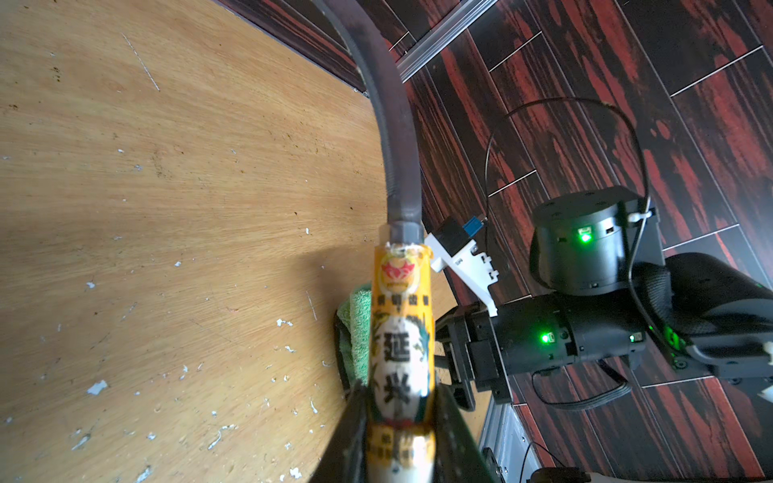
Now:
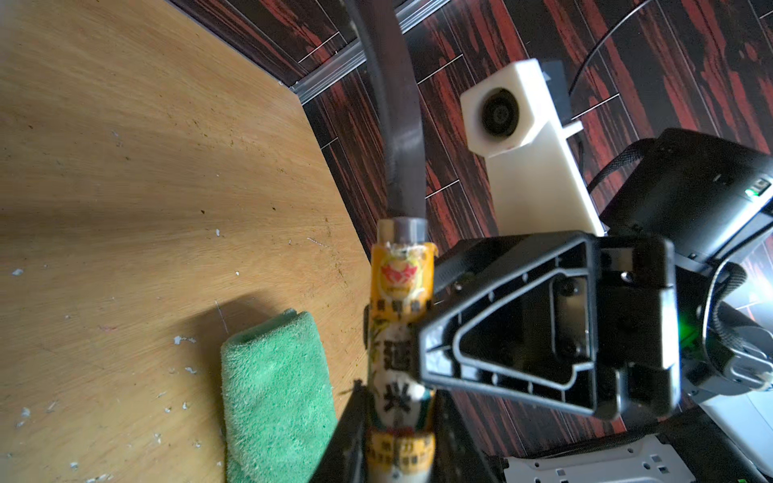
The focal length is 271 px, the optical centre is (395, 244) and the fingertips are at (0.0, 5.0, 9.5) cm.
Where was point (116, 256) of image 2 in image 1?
[237, 251]
